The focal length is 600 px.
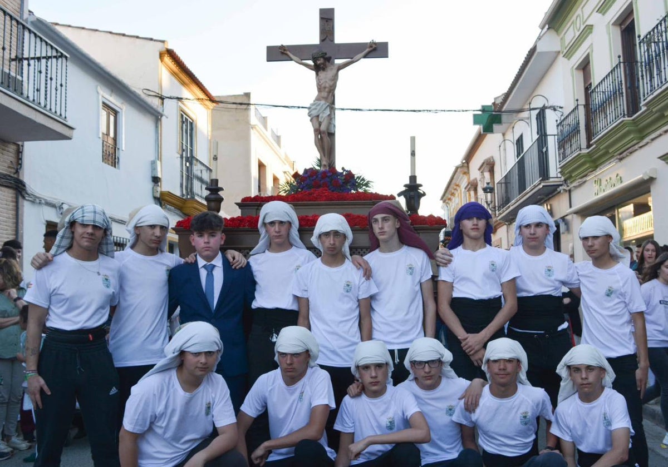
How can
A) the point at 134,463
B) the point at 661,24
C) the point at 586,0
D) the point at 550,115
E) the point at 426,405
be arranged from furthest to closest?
1. the point at 550,115
2. the point at 586,0
3. the point at 661,24
4. the point at 426,405
5. the point at 134,463

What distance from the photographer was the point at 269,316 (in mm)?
4090

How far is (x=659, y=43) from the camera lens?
9016 mm

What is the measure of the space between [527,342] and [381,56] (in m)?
5.25

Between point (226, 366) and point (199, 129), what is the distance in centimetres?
1591

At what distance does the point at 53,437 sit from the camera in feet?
11.1

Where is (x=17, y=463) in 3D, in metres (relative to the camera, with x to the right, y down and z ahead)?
(-2.53, 1.85, 4.84)

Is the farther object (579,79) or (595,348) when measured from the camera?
(579,79)

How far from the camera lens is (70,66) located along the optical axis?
1141cm

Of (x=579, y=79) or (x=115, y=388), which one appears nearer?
(x=115, y=388)

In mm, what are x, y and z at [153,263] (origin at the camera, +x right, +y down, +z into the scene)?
(-1191, 197, 4000)

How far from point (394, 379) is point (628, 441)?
56.0 inches

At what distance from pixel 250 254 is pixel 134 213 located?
91 centimetres

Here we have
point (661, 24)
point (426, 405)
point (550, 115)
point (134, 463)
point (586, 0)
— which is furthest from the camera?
point (550, 115)

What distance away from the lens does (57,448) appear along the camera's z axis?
133 inches

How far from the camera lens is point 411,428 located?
3.61 metres

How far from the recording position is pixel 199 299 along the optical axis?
3963 millimetres

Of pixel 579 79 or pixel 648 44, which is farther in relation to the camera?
pixel 579 79

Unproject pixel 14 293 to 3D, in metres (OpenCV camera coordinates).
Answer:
(-2.85, 0.54, 5.39)

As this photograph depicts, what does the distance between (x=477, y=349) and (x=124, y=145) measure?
469 inches

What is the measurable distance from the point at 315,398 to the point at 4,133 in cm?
803

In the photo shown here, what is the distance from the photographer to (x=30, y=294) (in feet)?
11.4

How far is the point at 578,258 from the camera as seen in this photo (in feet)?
46.2
